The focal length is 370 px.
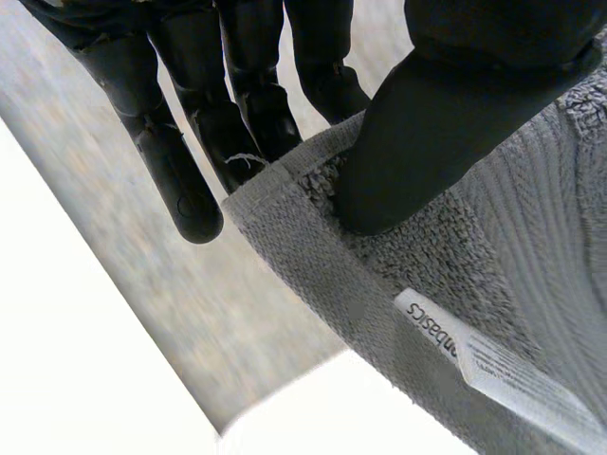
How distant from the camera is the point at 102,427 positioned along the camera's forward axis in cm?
45.6

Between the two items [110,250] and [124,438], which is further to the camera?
[110,250]

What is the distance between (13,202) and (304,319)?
0.50m

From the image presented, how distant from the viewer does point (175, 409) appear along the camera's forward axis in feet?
1.99

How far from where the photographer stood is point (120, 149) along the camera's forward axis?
0.64 metres

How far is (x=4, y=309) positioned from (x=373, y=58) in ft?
2.17

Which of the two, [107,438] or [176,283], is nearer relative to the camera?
[107,438]

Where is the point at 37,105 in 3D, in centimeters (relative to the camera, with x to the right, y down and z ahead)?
(-45.1, -21.2, 62.3)

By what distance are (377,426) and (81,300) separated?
1.521ft

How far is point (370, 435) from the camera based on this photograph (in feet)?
1.54

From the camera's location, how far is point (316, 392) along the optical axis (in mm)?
625

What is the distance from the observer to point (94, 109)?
0.63m

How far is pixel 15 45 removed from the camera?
24.03 inches

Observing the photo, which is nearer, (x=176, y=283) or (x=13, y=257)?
(x=13, y=257)

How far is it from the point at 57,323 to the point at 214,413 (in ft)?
1.11

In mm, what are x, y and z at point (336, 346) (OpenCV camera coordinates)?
(60, 218, 700)

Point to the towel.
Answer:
(531, 266)

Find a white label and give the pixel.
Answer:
[493, 371]

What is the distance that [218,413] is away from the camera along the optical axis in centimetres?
69.5
